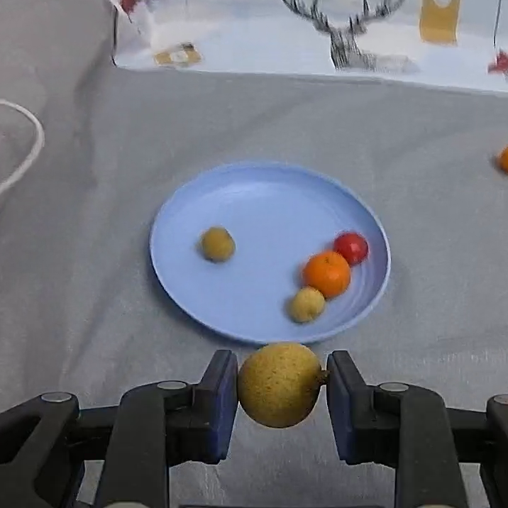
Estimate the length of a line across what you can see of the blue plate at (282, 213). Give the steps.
Actual size ≈ 19.5 cm
Opposite edges: (151, 256), (389, 249)
Size in the image = sqrt((389 - 151)^2 + (256 - 249)^2) = 238 px
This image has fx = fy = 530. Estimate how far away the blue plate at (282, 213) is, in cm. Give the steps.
Depth = focal length * actual size / size in the image = 530 * 19.5 / 238 = 43.4 cm
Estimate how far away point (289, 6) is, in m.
0.72
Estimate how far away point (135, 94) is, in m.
0.59
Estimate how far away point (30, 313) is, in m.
0.34
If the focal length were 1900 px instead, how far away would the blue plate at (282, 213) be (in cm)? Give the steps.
Depth = focal length * actual size / size in the image = 1900 * 19.5 / 238 = 155.7 cm
